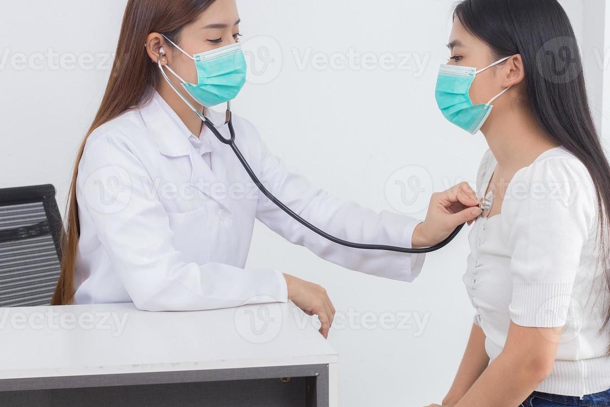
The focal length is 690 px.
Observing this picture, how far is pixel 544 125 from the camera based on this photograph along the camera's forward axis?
1.06 m

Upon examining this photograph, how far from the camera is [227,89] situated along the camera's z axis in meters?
1.38

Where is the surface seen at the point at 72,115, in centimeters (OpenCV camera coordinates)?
(-73, -28, 216)

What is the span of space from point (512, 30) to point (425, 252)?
498 mm

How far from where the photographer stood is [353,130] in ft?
7.69

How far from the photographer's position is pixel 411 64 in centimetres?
236

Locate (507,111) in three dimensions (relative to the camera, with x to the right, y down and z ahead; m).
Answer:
(0.33, -0.15, 1.12)

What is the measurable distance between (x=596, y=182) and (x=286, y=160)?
4.66 feet

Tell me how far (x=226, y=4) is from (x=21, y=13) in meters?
1.06

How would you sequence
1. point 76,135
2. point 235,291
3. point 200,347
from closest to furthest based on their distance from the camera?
point 200,347 → point 235,291 → point 76,135

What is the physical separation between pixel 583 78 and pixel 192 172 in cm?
73

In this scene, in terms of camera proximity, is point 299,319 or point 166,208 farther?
point 166,208

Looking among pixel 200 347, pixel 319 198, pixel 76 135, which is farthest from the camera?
pixel 76 135

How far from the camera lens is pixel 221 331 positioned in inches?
40.4

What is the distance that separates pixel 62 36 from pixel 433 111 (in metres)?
1.24

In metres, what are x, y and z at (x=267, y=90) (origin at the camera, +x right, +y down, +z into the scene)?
(-0.12, -0.37, 2.27)

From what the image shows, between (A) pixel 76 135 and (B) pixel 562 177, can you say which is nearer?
(B) pixel 562 177

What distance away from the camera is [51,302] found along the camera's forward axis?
1.67 meters

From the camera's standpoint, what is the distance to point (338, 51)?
231cm

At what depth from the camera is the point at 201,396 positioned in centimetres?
97

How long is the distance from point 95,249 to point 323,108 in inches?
45.3

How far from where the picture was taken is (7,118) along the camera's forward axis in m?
2.13
